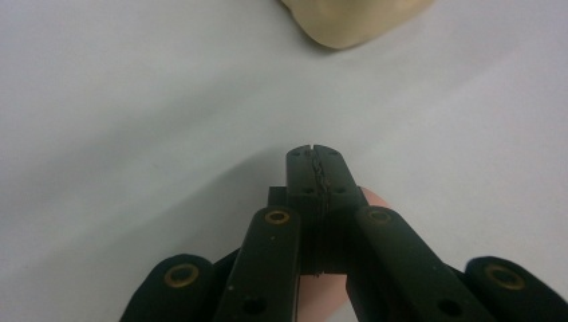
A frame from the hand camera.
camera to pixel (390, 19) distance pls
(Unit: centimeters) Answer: 13.7 cm from the camera.
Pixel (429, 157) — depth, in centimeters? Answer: The depth is 13.8 cm.
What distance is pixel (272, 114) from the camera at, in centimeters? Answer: 13.3 cm or so.
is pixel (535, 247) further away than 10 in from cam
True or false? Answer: False
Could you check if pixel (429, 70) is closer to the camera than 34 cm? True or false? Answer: True
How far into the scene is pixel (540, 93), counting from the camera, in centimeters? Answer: Roughly 15.7 cm from the viewpoint.
